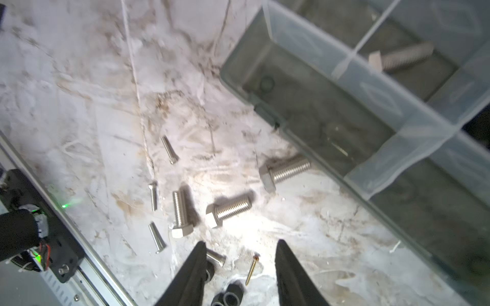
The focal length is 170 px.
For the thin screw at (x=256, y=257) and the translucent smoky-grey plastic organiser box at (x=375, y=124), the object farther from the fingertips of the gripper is the translucent smoky-grey plastic organiser box.
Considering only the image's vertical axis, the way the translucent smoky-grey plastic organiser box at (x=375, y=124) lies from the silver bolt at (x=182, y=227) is up.
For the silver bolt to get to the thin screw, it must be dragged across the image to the right.
